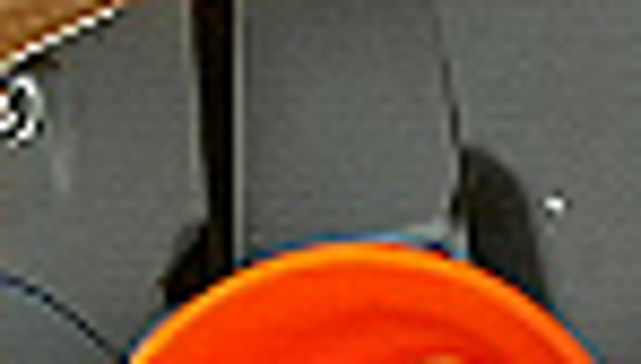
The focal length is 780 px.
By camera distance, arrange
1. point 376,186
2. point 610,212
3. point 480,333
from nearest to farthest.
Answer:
point 480,333 → point 610,212 → point 376,186

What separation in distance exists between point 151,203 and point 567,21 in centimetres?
32.4

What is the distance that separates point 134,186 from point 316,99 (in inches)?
5.83

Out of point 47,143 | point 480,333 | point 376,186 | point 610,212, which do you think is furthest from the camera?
point 47,143

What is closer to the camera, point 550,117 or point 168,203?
point 550,117

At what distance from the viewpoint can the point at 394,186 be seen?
1.690ft

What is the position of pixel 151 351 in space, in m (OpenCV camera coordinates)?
(-0.030, 0.030, 0.154)

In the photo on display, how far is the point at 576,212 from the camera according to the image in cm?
41.6

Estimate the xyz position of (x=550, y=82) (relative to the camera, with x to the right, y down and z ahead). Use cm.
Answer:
(13.1, -5.6, 43.2)

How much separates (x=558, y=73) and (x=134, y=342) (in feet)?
1.135

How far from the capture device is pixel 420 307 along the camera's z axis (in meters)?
0.152

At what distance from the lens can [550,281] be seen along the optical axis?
1.373 ft

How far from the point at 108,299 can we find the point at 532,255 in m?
0.322

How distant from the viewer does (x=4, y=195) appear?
686mm

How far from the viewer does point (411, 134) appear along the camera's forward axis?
515mm

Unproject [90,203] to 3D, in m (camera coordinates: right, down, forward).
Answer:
(-0.167, 0.014, 0.630)

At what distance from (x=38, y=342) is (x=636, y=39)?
48.6 centimetres

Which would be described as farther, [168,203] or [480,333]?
[168,203]

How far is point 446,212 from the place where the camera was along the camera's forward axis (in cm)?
48.5

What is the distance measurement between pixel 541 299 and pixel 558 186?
62 millimetres

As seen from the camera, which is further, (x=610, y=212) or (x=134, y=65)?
(x=134, y=65)

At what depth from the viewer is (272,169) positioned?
1.900 ft

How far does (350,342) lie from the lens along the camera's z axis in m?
0.170
